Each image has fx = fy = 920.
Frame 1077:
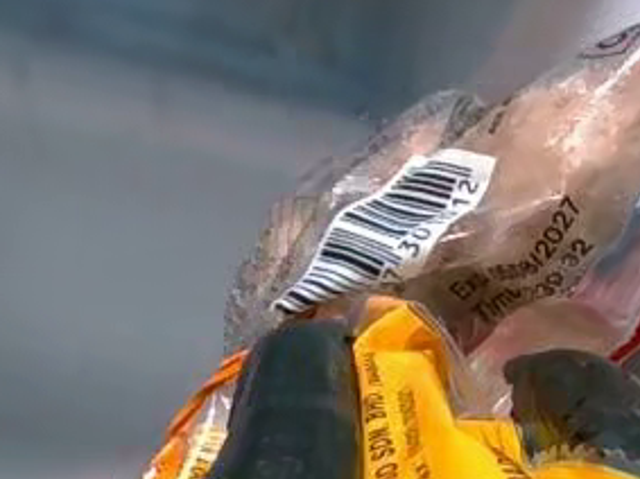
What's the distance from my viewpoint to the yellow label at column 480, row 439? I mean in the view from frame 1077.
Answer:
0.071 m
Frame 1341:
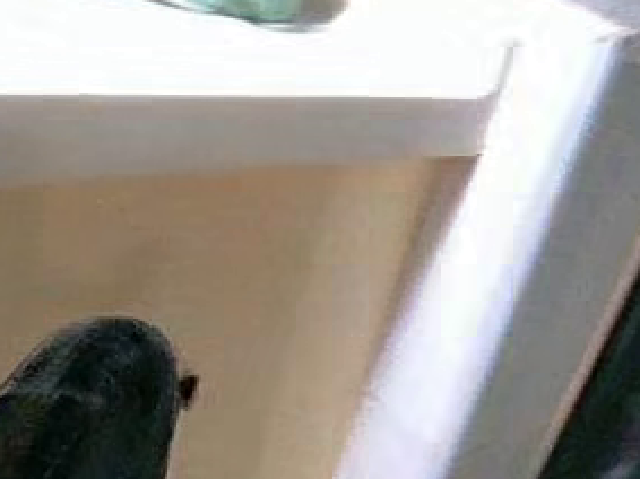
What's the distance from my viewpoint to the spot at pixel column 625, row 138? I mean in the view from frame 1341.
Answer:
0.512 m
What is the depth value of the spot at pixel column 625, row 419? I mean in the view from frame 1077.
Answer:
0.075 m
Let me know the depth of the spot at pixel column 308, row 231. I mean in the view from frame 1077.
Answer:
0.119 m
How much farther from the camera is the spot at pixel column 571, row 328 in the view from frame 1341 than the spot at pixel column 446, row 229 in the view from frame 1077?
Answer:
0.478 m
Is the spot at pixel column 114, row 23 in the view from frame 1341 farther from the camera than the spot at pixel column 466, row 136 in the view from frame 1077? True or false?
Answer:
true
